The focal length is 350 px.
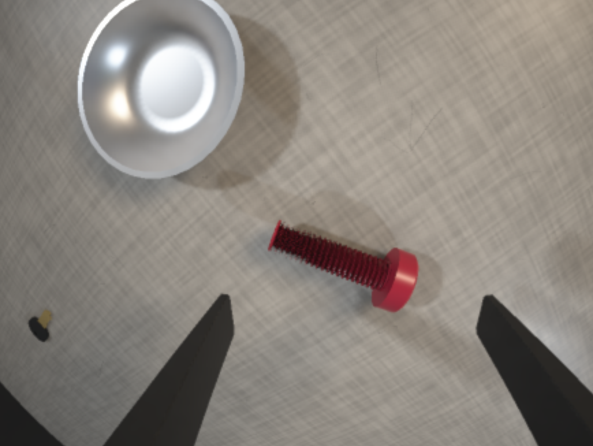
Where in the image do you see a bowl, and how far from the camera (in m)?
(160, 81), 0.154 m

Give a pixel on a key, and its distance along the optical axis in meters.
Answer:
(40, 326), 0.221 meters

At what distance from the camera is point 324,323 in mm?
190

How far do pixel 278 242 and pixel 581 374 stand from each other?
255mm

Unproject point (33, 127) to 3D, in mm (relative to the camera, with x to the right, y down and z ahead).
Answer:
(-170, -60, 173)

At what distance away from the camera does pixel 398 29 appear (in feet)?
0.452

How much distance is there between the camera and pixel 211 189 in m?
0.172

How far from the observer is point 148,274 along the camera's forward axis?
0.633ft

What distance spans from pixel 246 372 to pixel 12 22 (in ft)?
0.938

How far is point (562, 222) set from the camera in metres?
0.155

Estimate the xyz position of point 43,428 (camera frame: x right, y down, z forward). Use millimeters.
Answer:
(-375, 286, 344)

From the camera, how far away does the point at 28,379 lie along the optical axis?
25.6 centimetres

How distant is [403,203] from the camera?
0.163 metres

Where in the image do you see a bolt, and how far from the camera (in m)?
[354, 264], 0.153 m

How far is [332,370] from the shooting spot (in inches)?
7.88

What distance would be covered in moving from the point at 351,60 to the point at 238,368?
0.620 ft
